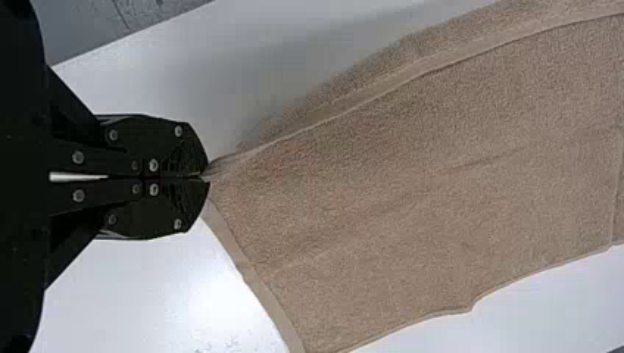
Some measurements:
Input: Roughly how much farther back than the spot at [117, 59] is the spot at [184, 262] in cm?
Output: approximately 7.3 cm
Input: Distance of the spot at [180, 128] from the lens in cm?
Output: approximately 16.6 cm
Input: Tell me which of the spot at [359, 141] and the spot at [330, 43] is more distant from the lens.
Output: the spot at [359, 141]
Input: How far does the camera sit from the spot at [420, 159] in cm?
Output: approximately 27.6 cm
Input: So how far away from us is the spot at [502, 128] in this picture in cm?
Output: approximately 27.8 cm
